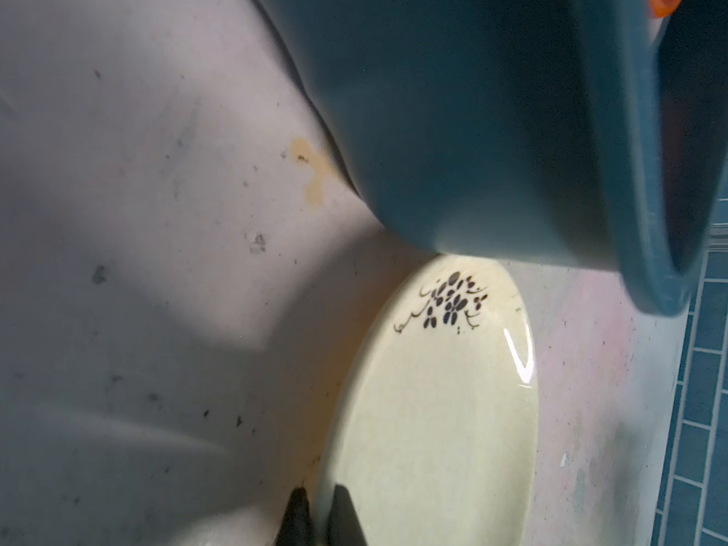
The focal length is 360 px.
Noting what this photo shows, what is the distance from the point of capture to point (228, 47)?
3.29 inches

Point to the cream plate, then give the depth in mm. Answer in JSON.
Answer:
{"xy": [434, 444], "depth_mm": 143}

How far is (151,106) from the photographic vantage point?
72 millimetres

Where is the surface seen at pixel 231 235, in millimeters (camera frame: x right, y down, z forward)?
(-33, -8, 86)

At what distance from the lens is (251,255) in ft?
0.29

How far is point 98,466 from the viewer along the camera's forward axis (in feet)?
0.22

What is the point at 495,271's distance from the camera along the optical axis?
0.493ft

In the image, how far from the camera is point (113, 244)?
0.07 metres

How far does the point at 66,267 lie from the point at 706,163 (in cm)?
16.8

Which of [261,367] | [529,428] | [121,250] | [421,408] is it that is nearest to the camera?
[121,250]

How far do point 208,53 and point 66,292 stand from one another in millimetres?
57

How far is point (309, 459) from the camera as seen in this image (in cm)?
10.6

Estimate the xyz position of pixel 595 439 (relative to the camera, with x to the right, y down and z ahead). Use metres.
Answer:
(0.200, 0.137, 0.342)

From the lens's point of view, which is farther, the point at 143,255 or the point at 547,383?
the point at 547,383

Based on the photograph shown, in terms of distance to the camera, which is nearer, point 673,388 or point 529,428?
point 529,428

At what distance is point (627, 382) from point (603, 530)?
0.469 ft

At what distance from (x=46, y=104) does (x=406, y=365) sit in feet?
0.37

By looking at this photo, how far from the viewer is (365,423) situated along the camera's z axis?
11.0 cm
